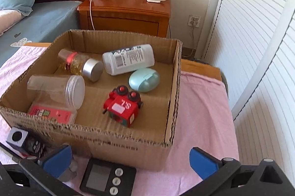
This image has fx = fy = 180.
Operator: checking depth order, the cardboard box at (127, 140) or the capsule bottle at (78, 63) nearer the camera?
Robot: cardboard box
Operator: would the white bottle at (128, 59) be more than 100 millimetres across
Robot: No
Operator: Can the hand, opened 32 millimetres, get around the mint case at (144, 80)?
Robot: No
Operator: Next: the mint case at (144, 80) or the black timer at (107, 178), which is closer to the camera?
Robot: black timer
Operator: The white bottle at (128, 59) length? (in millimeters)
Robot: 94
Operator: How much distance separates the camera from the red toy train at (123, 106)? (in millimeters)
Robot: 261
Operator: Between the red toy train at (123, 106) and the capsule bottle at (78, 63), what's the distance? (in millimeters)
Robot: 126
